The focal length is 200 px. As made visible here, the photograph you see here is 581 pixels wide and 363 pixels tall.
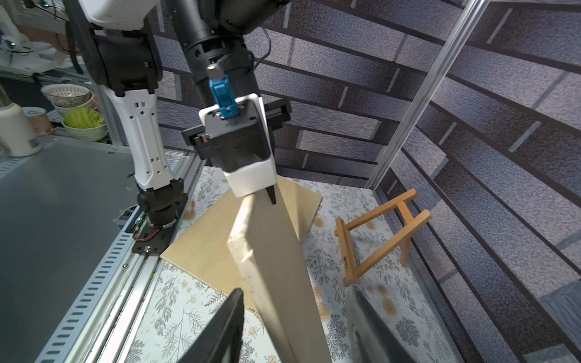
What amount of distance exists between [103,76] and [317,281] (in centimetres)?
58.1

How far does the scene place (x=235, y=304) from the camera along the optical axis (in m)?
0.084

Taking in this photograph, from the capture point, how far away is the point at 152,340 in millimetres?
379

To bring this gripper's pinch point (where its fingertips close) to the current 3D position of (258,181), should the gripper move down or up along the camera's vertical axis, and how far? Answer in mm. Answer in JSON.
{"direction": "up", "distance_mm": 52}

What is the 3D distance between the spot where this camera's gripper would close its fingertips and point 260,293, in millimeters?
17

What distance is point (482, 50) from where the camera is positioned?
1.839 feet

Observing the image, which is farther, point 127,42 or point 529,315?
point 529,315

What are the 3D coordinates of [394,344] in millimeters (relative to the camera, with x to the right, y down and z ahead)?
(31, 47, 63)

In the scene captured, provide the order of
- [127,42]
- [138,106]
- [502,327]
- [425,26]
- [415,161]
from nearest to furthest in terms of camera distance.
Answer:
[127,42], [138,106], [502,327], [425,26], [415,161]

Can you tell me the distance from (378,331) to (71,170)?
34.40 inches

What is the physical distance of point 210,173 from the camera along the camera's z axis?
2.428 feet

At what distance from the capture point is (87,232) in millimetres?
489

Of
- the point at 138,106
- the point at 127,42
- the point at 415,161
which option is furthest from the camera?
the point at 415,161

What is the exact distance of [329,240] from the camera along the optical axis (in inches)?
25.71

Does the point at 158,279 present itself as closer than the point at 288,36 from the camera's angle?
Yes

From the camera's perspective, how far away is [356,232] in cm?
70.8

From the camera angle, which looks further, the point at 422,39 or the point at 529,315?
the point at 422,39

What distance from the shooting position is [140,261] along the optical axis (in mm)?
474

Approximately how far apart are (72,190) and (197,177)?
0.313 metres

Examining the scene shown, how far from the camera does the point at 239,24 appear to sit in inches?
6.59

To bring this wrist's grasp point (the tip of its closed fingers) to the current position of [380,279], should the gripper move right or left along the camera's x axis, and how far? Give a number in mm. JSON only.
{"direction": "right", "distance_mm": 255}

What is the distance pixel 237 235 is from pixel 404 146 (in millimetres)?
866

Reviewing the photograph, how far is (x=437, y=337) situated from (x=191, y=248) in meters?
0.658

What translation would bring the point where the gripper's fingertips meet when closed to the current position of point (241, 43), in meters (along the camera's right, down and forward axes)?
(-0.050, -0.172, 0.095)

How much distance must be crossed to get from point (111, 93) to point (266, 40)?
0.416m

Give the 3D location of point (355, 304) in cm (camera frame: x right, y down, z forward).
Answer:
(2.6, 4.8, 8.7)

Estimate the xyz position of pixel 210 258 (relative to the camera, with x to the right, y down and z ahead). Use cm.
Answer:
(-20.8, 17.7, 50.8)
